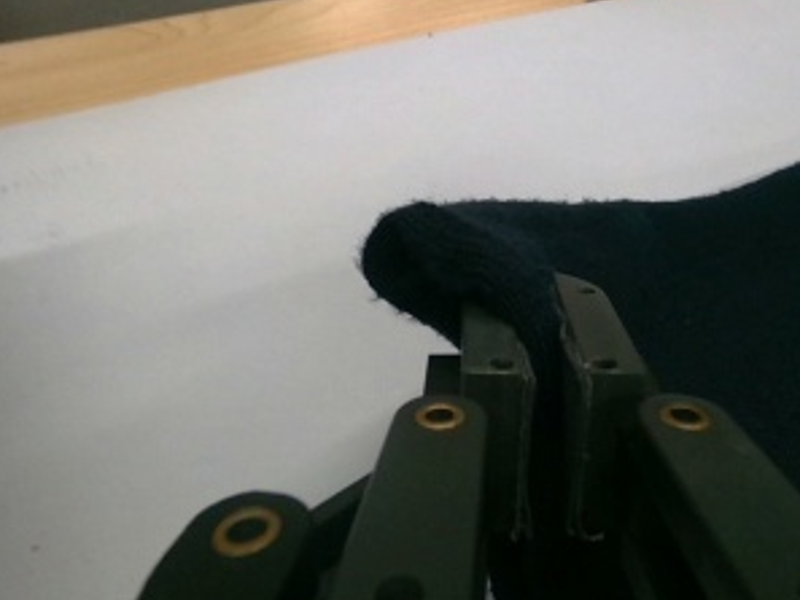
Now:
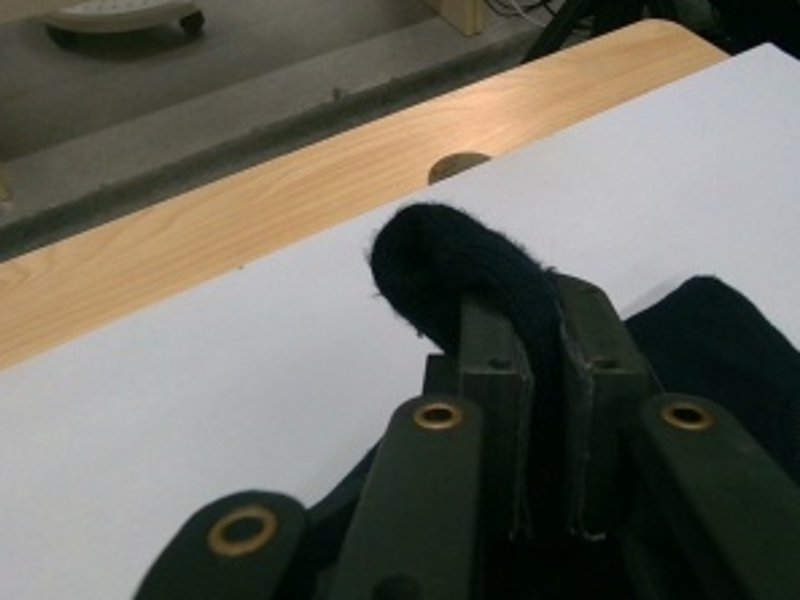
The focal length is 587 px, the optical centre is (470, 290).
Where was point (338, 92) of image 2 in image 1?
hidden
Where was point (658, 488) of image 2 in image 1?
on the gripper
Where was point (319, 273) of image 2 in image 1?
[510, 51]
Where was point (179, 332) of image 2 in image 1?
[376, 78]
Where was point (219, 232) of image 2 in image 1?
[381, 24]
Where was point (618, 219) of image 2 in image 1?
[792, 48]
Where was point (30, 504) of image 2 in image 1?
[251, 195]
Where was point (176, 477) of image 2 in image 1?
[404, 189]
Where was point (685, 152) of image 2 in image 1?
out of view
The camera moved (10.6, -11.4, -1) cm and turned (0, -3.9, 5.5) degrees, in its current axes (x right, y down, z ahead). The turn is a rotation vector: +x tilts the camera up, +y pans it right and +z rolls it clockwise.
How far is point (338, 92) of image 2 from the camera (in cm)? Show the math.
Match in image 1: hidden, so can't triangulate
Depth ≈ 143.5 cm
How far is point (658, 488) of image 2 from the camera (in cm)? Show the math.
Match in image 1: it moves with the camera, so can't triangulate
Depth ≈ 6.4 cm
